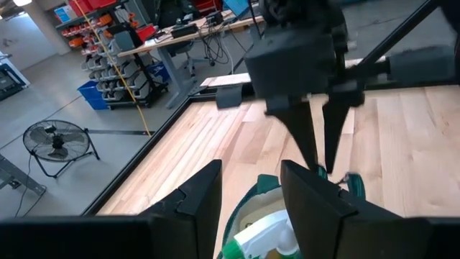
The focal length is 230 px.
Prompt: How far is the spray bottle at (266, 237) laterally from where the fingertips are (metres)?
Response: Right by 0.022 m

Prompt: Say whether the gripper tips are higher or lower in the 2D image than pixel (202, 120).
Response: Lower

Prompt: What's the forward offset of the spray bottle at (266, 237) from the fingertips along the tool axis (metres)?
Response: 0.074 m

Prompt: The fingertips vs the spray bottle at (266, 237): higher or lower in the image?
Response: Higher

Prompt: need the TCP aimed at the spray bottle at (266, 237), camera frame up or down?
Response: Down

